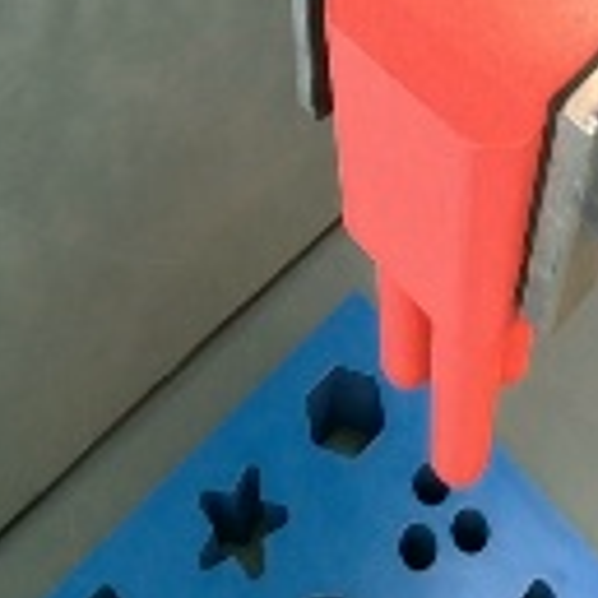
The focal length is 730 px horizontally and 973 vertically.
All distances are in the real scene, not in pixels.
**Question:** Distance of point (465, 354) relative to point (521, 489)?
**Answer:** Roughly 23 centimeters.

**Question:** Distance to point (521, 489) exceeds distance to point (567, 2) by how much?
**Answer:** Around 23 centimeters, I think.

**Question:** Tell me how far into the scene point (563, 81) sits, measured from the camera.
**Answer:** I'd say 12 centimeters.

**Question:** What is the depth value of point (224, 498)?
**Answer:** It's roughly 37 centimeters from the lens.

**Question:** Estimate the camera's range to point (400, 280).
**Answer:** That's 15 centimeters.

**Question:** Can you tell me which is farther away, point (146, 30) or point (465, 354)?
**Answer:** point (146, 30)

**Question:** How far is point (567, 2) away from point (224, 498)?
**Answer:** Estimated: 29 centimeters.

